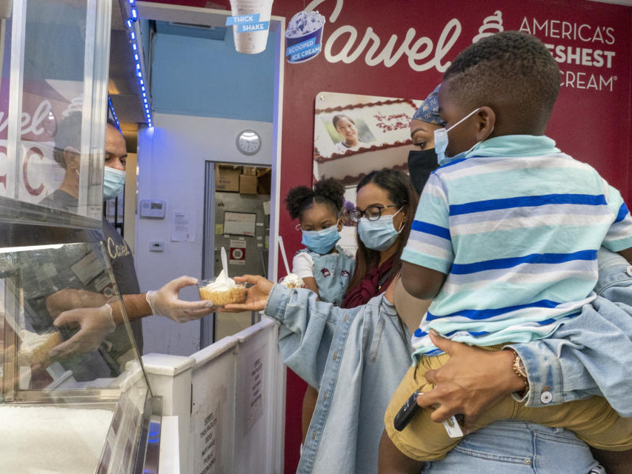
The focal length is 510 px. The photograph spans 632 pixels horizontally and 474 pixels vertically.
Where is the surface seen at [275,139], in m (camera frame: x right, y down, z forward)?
(-0.29, -0.68, 3.57)

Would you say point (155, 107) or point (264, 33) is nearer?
point (264, 33)

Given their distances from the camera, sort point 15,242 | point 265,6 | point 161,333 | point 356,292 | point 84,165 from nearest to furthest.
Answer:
point 15,242, point 84,165, point 356,292, point 265,6, point 161,333

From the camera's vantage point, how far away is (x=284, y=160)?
11.7ft

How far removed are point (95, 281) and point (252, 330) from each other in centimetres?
117

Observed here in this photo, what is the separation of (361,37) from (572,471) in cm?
330

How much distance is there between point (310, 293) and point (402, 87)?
2.58 metres

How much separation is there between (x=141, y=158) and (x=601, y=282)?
5.75m

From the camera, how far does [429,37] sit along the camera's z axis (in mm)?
3733

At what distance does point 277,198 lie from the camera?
3515mm

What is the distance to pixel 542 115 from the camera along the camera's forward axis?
40.6 inches

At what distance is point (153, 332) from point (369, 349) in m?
5.10

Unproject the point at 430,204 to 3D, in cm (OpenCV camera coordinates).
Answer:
(22, -6, 101)

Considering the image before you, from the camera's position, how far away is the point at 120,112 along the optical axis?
5111mm

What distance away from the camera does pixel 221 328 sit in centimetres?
687

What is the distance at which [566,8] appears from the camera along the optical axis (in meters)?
3.83

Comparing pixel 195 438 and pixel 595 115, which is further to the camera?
pixel 595 115

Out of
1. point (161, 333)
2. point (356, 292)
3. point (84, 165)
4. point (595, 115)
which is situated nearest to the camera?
point (84, 165)

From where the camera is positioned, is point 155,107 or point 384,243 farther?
point 155,107

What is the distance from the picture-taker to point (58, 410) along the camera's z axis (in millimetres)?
841

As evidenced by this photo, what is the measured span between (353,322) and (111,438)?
0.81 metres

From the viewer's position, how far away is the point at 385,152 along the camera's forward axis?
3654 millimetres

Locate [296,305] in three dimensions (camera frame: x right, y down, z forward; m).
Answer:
(-0.06, 0.20, 1.51)
